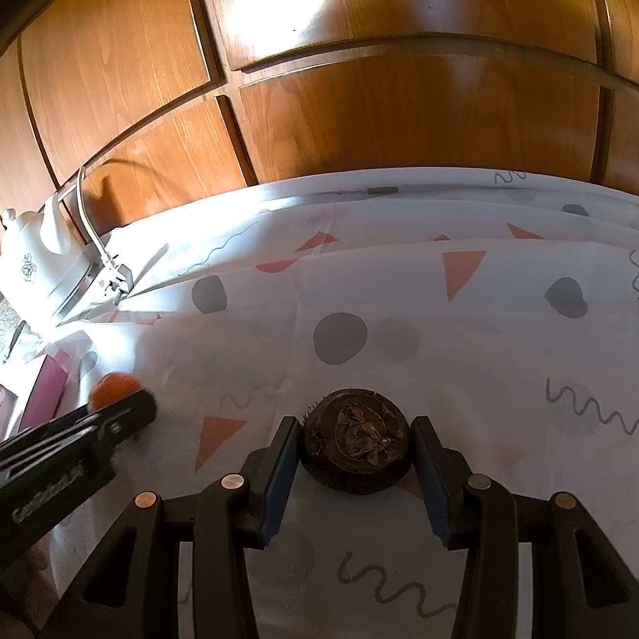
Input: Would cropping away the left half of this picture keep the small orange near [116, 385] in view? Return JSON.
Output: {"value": "no"}
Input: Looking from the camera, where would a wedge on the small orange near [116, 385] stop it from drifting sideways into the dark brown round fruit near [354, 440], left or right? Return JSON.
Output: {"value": "right"}
